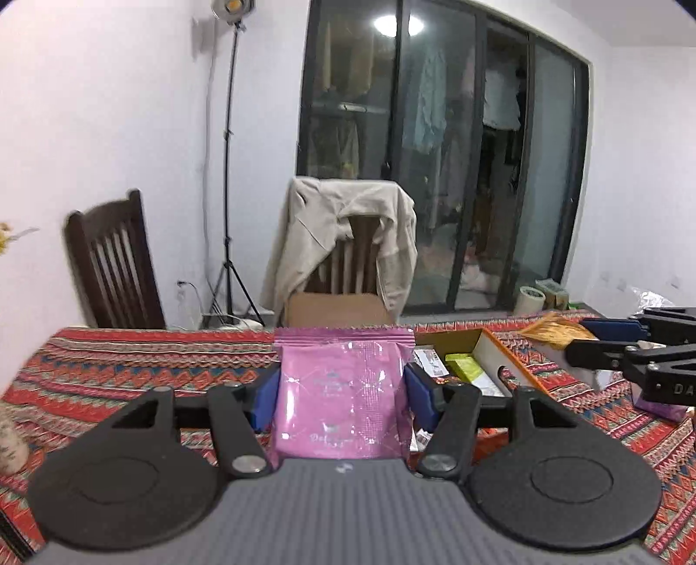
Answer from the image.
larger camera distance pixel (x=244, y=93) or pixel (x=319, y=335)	Pixel (x=244, y=93)
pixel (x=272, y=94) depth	1.46m
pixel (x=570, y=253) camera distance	2.32m
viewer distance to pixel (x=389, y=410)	0.13m
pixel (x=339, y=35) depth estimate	1.53m
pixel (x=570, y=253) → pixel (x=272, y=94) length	2.60m
